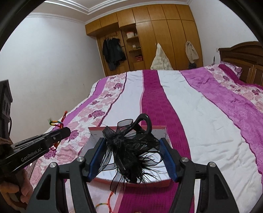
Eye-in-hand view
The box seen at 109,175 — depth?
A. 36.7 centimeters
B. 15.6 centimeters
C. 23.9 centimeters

C

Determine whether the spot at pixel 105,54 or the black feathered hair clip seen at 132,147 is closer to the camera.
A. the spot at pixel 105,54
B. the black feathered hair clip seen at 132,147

B

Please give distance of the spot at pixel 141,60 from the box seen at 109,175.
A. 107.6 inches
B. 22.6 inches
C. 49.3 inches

A

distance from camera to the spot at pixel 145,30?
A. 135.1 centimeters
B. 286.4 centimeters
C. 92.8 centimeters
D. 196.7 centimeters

D

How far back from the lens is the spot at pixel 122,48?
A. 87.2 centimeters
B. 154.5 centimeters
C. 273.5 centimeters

C

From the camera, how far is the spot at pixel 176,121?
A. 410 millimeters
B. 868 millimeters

A

